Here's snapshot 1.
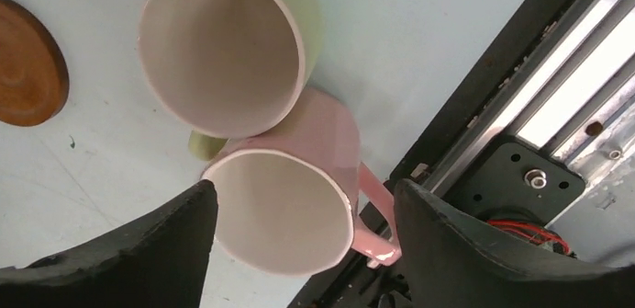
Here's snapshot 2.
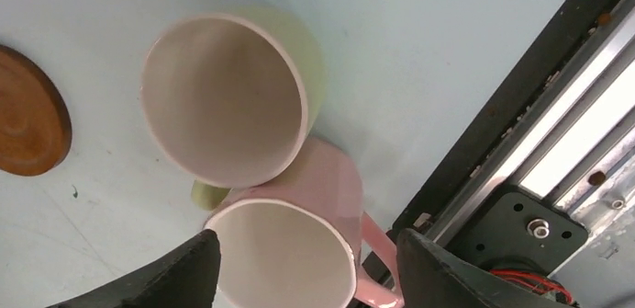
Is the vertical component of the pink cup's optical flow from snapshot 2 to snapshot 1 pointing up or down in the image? Up.
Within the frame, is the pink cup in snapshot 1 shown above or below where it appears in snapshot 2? Above.
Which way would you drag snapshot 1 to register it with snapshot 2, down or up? Down.
